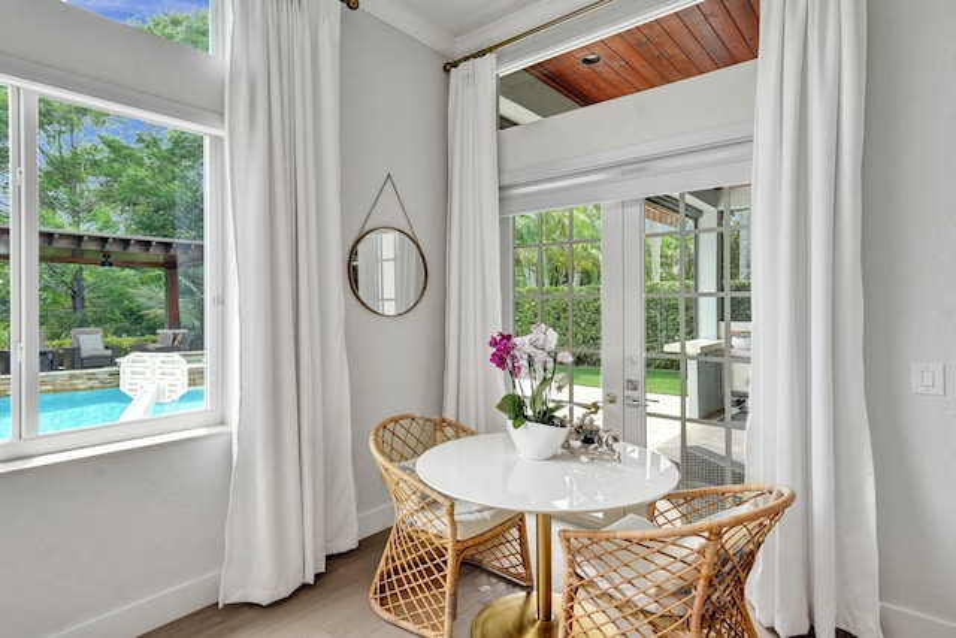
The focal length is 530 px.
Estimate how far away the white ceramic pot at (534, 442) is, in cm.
202.3
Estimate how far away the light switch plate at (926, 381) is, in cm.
193.5
